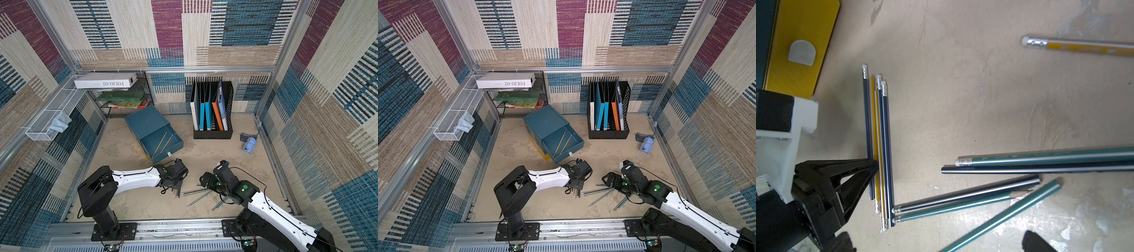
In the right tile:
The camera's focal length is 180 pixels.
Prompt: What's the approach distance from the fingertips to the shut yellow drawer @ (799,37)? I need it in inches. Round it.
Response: 10 inches or so.

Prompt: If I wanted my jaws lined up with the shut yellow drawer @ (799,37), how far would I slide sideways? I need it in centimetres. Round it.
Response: Something like 22 centimetres to the left.

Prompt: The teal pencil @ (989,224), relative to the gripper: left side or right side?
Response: The teal pencil @ (989,224)? right.

